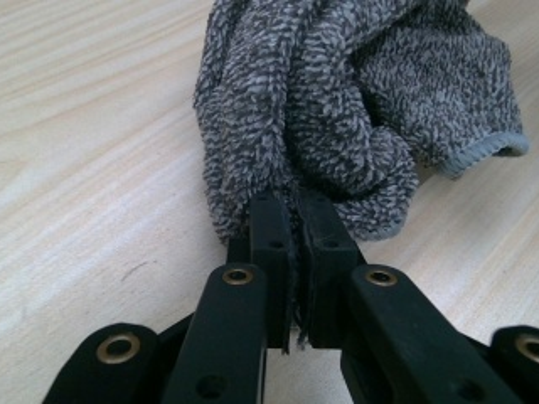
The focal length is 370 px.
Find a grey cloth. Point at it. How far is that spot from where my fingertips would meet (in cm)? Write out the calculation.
Where the fingertips would meet: pixel (287, 226), depth: about 11.4 cm
Grey cloth: pixel (351, 88), depth: about 9.3 cm
Forward = object depth - fingertip depth = 9.3 - 11.4 = -2.1 cm
Right of the fingertips: about 1.5 cm
Down from the fingertips: about -3.6 cm
Distance = sqrt(forward^2 + right^2 + down^2) = sqrt((-2.1)^2 + 1.5^2 + (-3.6)^2) = 4.4 cm
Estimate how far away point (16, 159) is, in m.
0.13
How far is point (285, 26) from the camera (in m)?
0.09
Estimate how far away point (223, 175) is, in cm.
10.0
